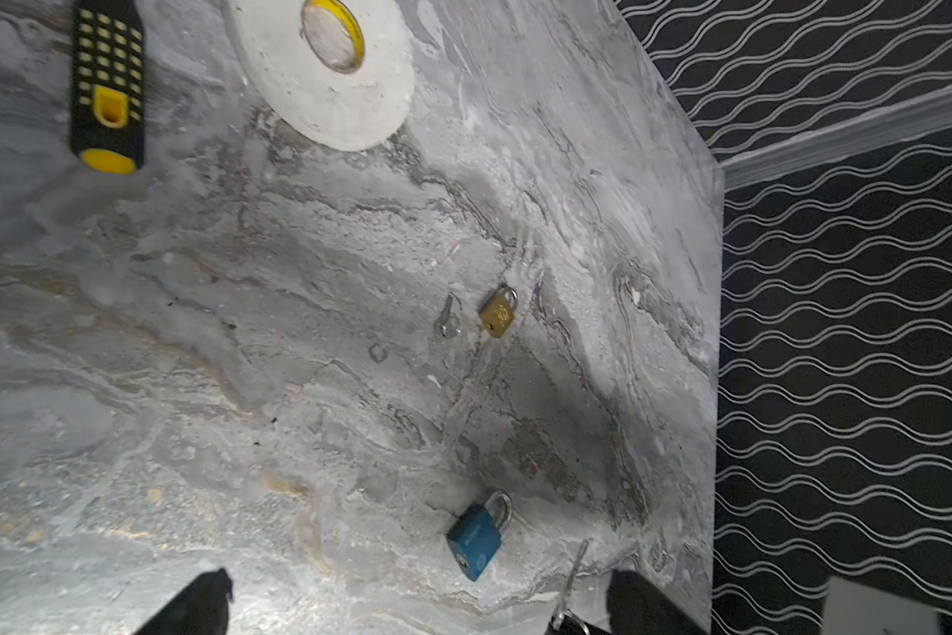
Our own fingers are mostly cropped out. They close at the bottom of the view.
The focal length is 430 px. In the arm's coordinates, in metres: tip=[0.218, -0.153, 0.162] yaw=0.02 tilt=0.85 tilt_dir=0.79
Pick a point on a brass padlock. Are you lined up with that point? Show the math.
Brass padlock: pixel (497, 316)
Where the gripper would land, going straight down: (218, 486)
Offset right in the image: about 0.196 m
Offset up in the image: about 0.098 m
Image right, in the arm's axes = (cos(yaw), sin(yaw)) = (cos(0.02), sin(0.02)) = (1.000, 0.020)
Image up, in the arm's axes = (-sin(yaw), cos(yaw)) = (-0.020, 1.000)
Move = offset right * image right + offset up * image up = 0.196 * (1.000, 0.020) + 0.098 * (-0.020, 1.000) = (0.194, 0.102) m
Target = tip + move = (0.218, -0.153) + (0.194, 0.102) = (0.412, -0.051) m
Distance to move = sqrt(0.194^2 + 0.102^2) = 0.219 m
Lined up (within 0.02 m)? 0.219 >= 0.02, so no
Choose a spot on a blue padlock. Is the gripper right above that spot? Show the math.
Blue padlock: pixel (476, 531)
Where the gripper would land, going straight down: (218, 486)
Offset right in the image: about 0.170 m
Offset up in the image: about -0.049 m
Image right, in the arm's axes = (cos(yaw), sin(yaw)) = (cos(0.02), sin(0.02)) = (1.000, 0.020)
Image up, in the arm's axes = (-sin(yaw), cos(yaw)) = (-0.020, 1.000)
Move = offset right * image right + offset up * image up = 0.170 * (1.000, 0.020) + (-0.049) * (-0.020, 1.000) = (0.171, -0.046) m
Target = tip + move = (0.218, -0.153) + (0.171, -0.046) = (0.389, -0.199) m
Distance to move = sqrt(0.171^2 + (-0.046)^2) = 0.177 m
Lined up (within 0.02 m)? 0.177 >= 0.02, so no
